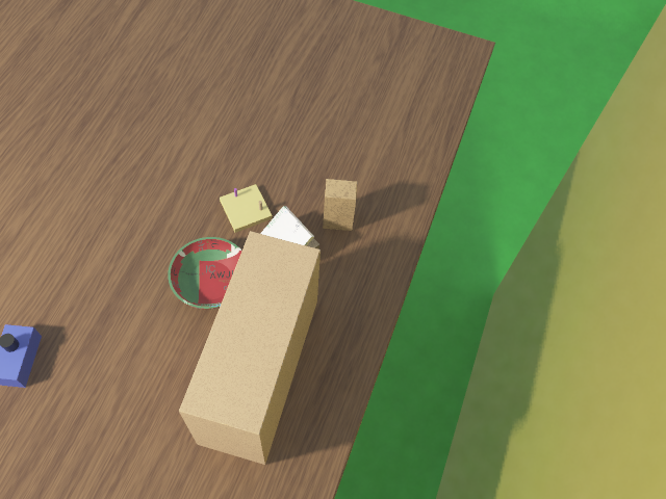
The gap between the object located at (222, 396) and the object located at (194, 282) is 7 millimeters.
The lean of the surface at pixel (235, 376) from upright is 90 degrees.
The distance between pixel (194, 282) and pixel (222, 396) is 269 millimeters.
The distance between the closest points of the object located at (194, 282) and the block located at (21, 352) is 185 millimeters.
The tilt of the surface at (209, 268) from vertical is 90 degrees.
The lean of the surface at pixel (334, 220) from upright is 0 degrees.
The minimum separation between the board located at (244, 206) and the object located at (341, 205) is 78 millimeters.
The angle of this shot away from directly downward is 29 degrees.
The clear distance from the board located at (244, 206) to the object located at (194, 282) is 40 millimeters.
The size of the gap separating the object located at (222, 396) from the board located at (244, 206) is 95 millimeters.
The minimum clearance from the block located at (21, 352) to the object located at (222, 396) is 243 millimeters.
